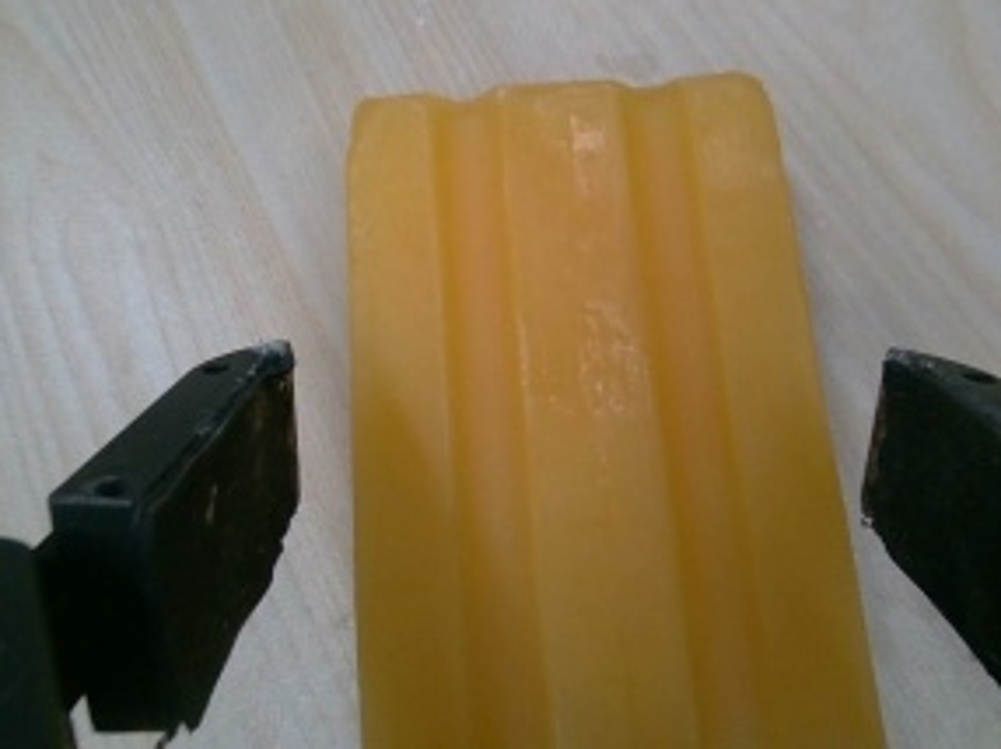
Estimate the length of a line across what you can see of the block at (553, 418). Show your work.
Physical span: about 6.9 cm
Edge pixels: (354, 425), (823, 410)
Apparent span = sqrt((823 - 354)^2 + (425 - 410)^2) = 469 px
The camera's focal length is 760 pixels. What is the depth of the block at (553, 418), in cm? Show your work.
Distance from the camera = focal length * physical span / apparent span = 760 * 6.9 / 469 = 11.2 cm
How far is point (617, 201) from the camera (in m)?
0.12
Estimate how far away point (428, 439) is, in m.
0.11
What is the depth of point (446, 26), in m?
0.16
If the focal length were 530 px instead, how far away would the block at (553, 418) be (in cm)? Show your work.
Distance from the camera = focal length * physical span / apparent span = 530 * 6.9 / 469 = 7.8 cm
